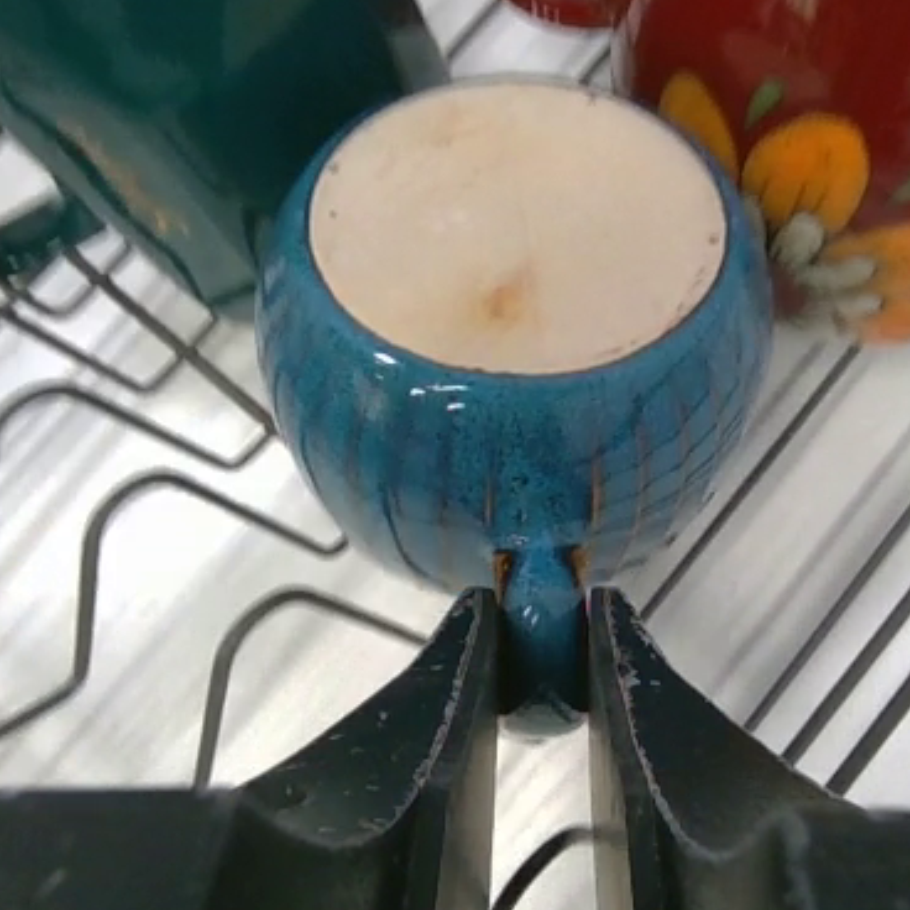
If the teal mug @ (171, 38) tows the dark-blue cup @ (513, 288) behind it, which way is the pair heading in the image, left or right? Left
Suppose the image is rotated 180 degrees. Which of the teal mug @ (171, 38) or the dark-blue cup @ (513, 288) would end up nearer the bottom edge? The teal mug
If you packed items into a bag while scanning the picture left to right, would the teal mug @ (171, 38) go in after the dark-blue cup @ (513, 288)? No
